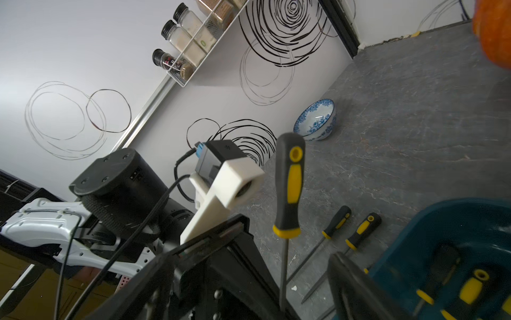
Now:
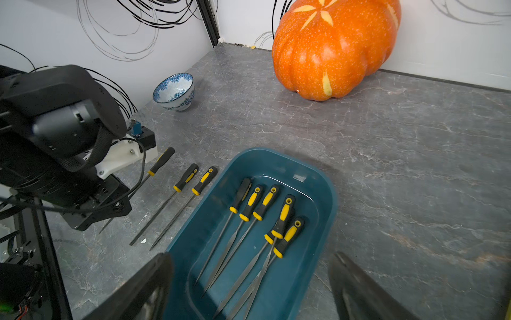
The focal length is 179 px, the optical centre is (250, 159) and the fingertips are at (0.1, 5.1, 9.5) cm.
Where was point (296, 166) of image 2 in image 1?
out of view
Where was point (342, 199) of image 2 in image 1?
out of view
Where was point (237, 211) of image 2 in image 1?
[434, 302]
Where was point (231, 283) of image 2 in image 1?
out of view
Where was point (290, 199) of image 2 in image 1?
out of view
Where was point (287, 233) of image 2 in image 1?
out of view
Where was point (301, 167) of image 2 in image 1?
out of view
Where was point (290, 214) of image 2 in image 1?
out of view
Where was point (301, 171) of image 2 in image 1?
out of view
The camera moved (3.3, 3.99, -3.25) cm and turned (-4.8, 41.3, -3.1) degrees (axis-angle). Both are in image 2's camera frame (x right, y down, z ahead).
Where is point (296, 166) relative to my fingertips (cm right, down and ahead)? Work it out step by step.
Same point in image 1: out of view, so can't triangulate
Estimated depth ~ 26.9 cm
Right of the camera = (x - centre x) * depth / focal length = (296 - 250) * 26.9 / 179 = 6.9 cm
Down from the camera = (y - centre y) * depth / focal length = (166 - 159) * 26.9 / 179 = 1.1 cm
Offset = (right, down, depth) - fingertips = (6.9, 1.1, 26.9) - (0.1, 5.1, 9.5) = (6.8, -4.0, 17.4) cm
Between the fingers? no
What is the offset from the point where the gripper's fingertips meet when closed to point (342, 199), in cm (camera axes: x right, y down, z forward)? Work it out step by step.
Same point in image 1: out of view, so can't triangulate
Estimated depth ~ 28.2 cm
Right of the camera ~ 14.5 cm
Down from the camera ~ 5.9 cm
Offset = (right, down, depth) - fingertips = (14.5, 5.9, 28.2) - (0.1, 5.1, 9.5) = (14.4, 0.8, 18.7) cm
Between the fingers? no
